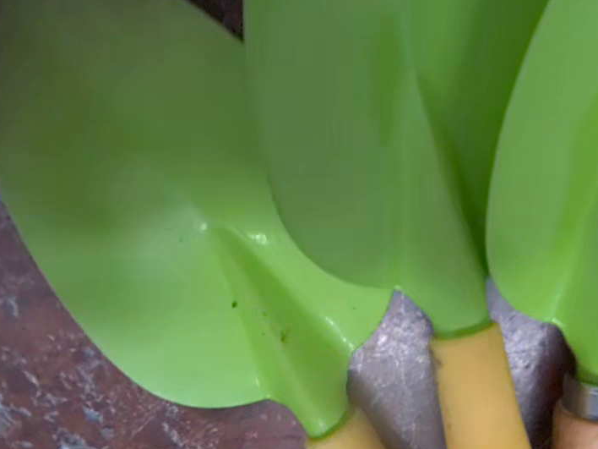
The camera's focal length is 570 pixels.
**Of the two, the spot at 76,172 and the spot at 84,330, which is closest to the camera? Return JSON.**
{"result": "spot at 76,172"}

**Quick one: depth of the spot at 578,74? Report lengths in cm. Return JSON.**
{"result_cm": 11}

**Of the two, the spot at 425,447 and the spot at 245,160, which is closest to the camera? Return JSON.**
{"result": "spot at 245,160"}

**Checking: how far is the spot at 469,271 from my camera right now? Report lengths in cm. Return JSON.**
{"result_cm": 12}

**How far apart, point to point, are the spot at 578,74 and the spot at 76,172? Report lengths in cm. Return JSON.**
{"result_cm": 10}

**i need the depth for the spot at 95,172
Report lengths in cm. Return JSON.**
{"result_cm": 13}

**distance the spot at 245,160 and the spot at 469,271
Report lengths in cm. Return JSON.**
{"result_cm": 5}

